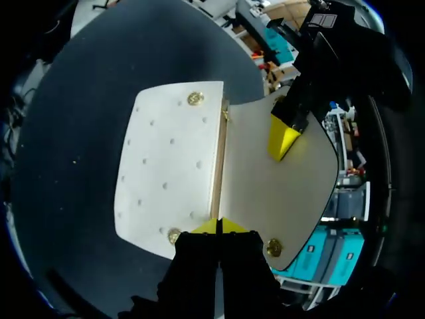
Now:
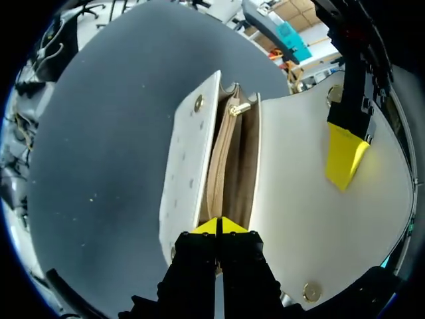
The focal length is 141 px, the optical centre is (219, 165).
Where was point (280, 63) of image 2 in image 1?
[261, 63]
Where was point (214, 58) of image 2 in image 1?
[196, 51]
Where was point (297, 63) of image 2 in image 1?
[278, 64]
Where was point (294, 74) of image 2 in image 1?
[274, 75]
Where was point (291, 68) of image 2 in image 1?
[272, 69]
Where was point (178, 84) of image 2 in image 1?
[161, 69]
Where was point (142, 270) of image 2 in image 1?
[114, 236]
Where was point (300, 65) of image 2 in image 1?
[281, 67]
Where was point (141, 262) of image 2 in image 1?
[113, 227]
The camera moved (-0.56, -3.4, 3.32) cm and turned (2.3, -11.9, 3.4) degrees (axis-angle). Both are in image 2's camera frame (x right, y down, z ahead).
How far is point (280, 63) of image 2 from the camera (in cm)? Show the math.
Match in image 1: (261, 63)
Lens distortion: too large to triangulate
Depth ≈ 103.8 cm
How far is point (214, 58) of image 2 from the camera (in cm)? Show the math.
Match in image 1: (196, 51)
Lens distortion: too large to triangulate
Depth ≈ 27.7 cm
